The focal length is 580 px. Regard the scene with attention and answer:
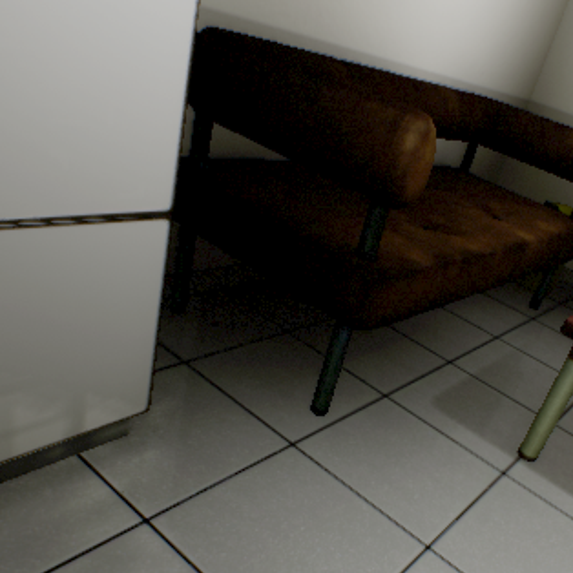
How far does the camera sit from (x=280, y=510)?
1452 mm

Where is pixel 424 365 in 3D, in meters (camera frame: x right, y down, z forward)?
(0.58, 0.34, 2.34)

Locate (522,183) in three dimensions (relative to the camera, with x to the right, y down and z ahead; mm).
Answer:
(1682, -710, 4078)

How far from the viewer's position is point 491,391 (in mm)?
2266

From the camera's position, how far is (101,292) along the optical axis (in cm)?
130

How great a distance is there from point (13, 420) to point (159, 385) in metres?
0.60

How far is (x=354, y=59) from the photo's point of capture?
8.48ft

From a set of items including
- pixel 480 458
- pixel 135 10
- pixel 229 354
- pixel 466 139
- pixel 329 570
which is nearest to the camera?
pixel 135 10

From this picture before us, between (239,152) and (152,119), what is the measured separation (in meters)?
1.14

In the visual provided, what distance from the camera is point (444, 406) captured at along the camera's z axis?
2.08 meters

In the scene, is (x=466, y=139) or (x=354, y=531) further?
(x=466, y=139)

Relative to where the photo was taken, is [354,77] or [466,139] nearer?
[354,77]

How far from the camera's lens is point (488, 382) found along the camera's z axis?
2331mm

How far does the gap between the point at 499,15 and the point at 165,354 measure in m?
2.59

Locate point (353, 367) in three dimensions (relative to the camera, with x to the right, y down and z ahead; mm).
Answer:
(262, 320, 2201)

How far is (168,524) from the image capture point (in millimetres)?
1349

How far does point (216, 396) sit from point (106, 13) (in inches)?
43.3

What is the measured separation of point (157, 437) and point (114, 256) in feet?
1.91

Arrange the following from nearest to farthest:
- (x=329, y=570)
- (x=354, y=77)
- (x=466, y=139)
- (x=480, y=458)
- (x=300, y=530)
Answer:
(x=329, y=570)
(x=300, y=530)
(x=480, y=458)
(x=354, y=77)
(x=466, y=139)

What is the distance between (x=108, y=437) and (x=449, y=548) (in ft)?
3.10

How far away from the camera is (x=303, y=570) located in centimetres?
129

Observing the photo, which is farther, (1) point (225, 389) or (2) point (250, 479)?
(1) point (225, 389)

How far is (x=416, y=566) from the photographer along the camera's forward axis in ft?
4.43
